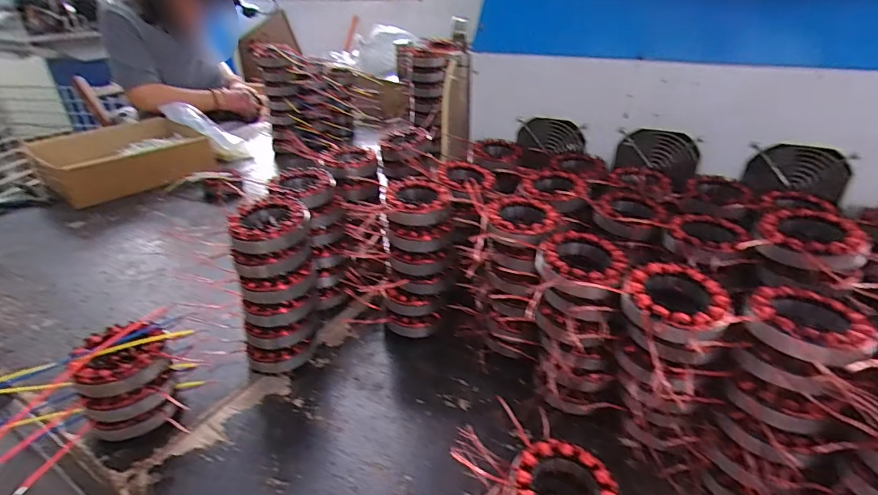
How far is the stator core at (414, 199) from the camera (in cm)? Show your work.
Endpoints: (385, 202), (450, 202)
True span ≈ 8.4 cm
Span in pixels = 450 - 385 = 65 px
Focal length ≈ 450 px
Distance = focal length * true span / span in pixels = 450 * 8.4 / 65 = 58.2 cm
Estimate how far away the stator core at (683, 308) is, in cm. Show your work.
Endpoints: (621, 304), (731, 304)
True span ≈ 10.1 cm
Span in pixels = 731 - 621 = 110 px
Distance = focal length * true span / span in pixels = 450 * 10.1 / 110 = 41.3 cm
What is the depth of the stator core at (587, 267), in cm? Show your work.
Endpoints: (535, 265), (628, 265)
True span ≈ 9.5 cm
Span in pixels = 628 - 535 = 93 px
Distance = focal length * true span / span in pixels = 450 * 9.5 / 93 = 46.0 cm
